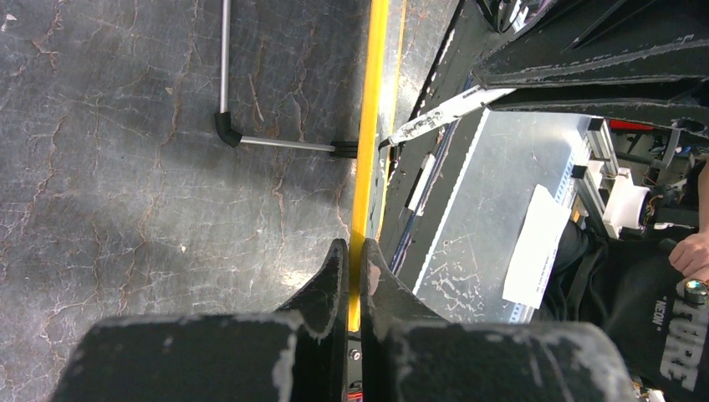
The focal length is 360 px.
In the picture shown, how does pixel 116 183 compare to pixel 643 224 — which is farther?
pixel 643 224

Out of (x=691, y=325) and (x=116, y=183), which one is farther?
(x=691, y=325)

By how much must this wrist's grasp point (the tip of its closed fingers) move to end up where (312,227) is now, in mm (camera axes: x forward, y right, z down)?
(177, -41, 4)

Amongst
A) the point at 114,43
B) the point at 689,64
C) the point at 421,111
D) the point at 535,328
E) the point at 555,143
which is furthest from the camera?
the point at 555,143

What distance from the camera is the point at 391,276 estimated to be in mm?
104

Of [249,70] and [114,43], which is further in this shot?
[249,70]

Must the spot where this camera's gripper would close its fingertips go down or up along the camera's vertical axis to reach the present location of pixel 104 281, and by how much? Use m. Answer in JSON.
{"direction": "down", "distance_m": 0.031}

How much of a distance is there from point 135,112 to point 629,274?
109.9 centimetres

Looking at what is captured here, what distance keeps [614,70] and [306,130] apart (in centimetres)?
21.9

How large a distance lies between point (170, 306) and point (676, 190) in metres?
1.143

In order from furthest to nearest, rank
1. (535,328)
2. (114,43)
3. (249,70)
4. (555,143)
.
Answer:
1. (555,143)
2. (249,70)
3. (114,43)
4. (535,328)

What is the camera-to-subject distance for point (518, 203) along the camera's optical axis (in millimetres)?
607

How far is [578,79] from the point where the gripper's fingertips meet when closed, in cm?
10.9

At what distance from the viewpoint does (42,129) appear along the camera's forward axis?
190 millimetres

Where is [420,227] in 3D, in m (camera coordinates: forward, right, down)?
(0.430, 0.071, 0.030)

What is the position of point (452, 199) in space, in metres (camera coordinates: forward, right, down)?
(0.469, 0.120, -0.003)

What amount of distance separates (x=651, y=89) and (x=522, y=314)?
67.1cm

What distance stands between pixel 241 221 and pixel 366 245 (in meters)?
0.172

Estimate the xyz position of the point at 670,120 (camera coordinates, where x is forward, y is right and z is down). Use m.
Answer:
(0.140, 0.121, -0.032)

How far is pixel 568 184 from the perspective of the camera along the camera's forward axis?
2.469 ft

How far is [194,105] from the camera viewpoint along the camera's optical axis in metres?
0.238

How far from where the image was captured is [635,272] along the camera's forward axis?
0.901 metres

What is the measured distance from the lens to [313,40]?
28.7 centimetres

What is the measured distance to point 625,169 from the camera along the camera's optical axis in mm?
931

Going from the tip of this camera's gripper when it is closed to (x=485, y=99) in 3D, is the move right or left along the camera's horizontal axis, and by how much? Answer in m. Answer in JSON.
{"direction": "right", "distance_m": 0.059}

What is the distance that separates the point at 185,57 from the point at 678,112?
25.6 centimetres

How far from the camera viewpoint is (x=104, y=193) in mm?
214
